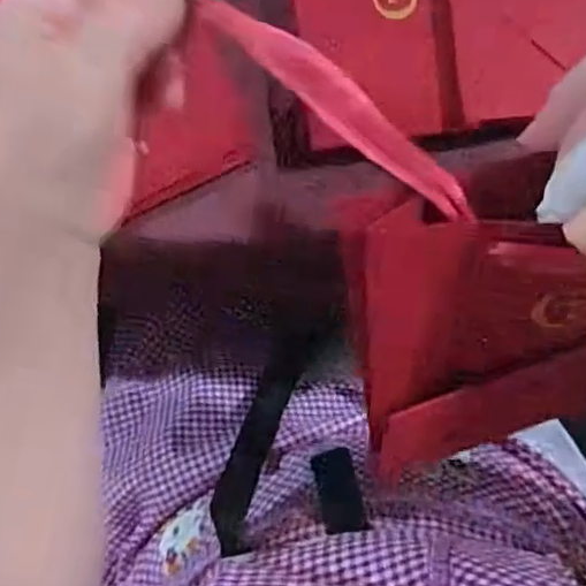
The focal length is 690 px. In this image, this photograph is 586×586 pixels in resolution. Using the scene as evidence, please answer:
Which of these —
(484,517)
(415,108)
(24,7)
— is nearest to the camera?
(24,7)

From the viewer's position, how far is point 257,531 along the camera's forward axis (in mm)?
409

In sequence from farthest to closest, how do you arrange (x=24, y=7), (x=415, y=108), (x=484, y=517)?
(x=484, y=517) > (x=415, y=108) > (x=24, y=7)

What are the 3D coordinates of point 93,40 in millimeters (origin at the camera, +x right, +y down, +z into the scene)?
(-68, -87, 243)

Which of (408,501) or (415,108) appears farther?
(408,501)

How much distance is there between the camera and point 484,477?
1.392ft

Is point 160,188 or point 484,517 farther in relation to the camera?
point 484,517

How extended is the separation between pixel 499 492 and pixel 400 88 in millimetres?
249

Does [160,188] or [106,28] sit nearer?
[106,28]

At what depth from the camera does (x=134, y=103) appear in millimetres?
258

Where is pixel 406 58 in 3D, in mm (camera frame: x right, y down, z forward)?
(54, -110, 325)

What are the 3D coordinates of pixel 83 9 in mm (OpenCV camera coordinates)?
(-71, -97, 241)

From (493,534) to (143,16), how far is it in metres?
0.314

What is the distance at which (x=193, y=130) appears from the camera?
341 mm

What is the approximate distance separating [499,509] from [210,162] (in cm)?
25.9

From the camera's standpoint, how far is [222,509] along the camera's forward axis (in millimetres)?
437

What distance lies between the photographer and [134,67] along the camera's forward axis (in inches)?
9.81

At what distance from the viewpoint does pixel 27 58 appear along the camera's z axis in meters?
0.235

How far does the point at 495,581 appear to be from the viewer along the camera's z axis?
26.6 cm

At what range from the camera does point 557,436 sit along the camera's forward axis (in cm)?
48.1

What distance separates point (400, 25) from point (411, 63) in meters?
0.019

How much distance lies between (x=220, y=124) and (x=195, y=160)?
0.071 feet

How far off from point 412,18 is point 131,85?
0.480 ft
